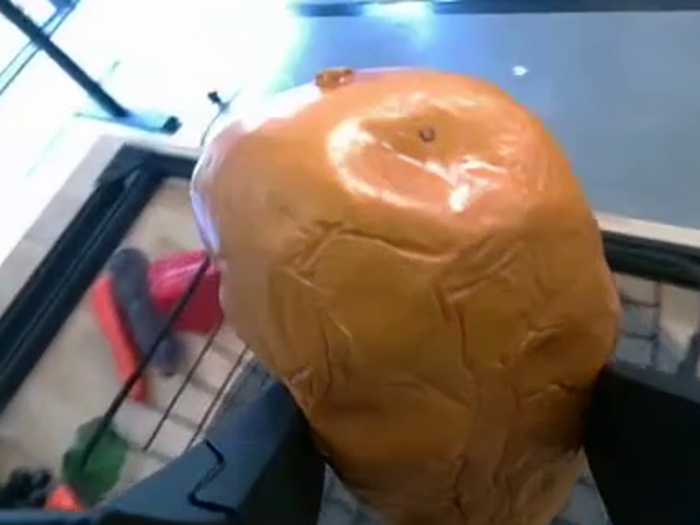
Of the spot at <554, 165> and the spot at <651, 266>, the one sitting further away is the spot at <651, 266>.
Measured from the camera, the spot at <503, 264> is 3 inches away.
The range from the camera to the spot at <342, 375> is 3 inches.
In the real scene, the spot at <673, 458> and the spot at <651, 266> are separated by 13 inches, point to point.
As for the spot at <52, 83> and the spot at <673, 458>, the farther away is the spot at <52, 83>.
The spot at <503, 114> sits 3 inches from the camera.
